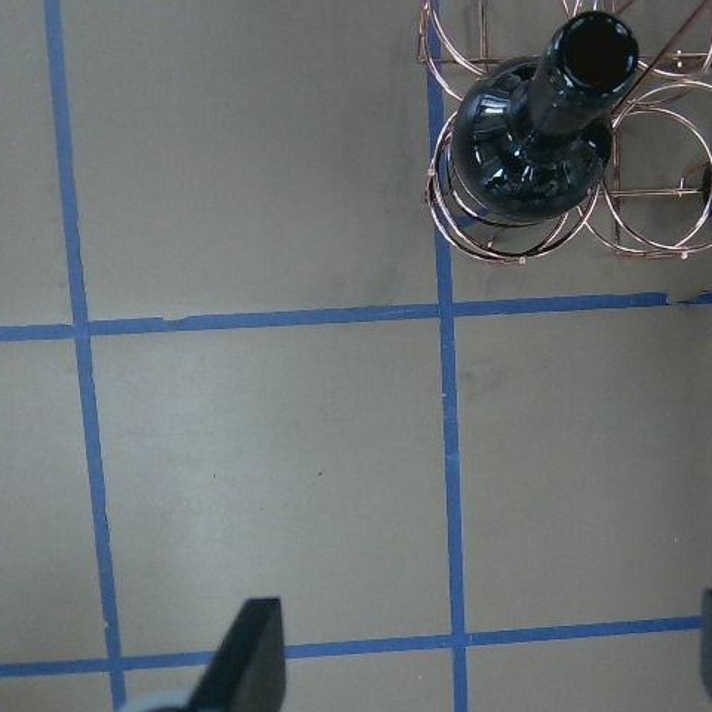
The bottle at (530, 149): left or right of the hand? Right
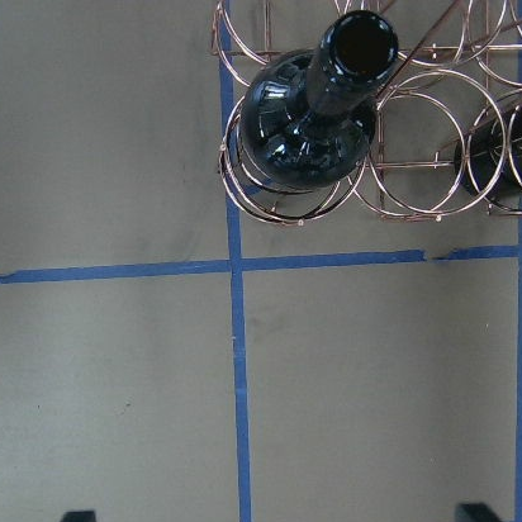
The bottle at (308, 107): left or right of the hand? Right
